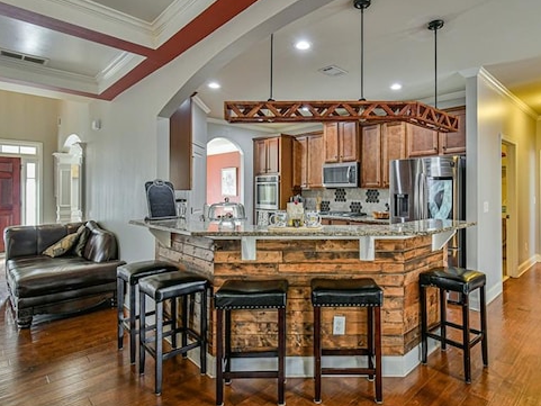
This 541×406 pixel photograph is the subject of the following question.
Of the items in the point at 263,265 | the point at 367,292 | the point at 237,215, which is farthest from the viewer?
the point at 237,215

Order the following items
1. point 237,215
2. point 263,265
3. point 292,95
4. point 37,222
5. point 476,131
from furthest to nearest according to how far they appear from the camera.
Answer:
point 37,222 → point 292,95 → point 476,131 → point 237,215 → point 263,265

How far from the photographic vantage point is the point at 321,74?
411 centimetres

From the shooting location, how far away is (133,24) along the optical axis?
3120 millimetres

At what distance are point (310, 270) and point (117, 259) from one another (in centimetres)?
301

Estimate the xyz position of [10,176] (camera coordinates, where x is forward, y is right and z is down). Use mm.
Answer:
(7553, -5178, -559)

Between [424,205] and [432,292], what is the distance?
1.63m

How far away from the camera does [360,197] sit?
6.01 meters

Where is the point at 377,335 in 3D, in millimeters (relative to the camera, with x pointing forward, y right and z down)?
(2166, 677, 832)

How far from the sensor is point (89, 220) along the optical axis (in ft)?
17.2

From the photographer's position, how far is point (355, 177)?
5.50 metres

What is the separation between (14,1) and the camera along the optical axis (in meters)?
2.64

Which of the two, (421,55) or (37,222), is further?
(37,222)

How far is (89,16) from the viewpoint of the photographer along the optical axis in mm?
2924

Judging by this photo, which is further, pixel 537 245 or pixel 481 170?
pixel 537 245

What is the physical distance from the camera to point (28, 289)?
3722 mm

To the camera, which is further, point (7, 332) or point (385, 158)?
point (385, 158)

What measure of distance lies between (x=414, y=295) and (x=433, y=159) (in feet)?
6.91

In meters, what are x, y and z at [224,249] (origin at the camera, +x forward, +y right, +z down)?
(2.53, -0.32, 0.32)

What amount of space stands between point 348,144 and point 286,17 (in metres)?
3.57

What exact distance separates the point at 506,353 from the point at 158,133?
384cm

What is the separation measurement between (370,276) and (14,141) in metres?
7.96

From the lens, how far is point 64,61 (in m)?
4.16
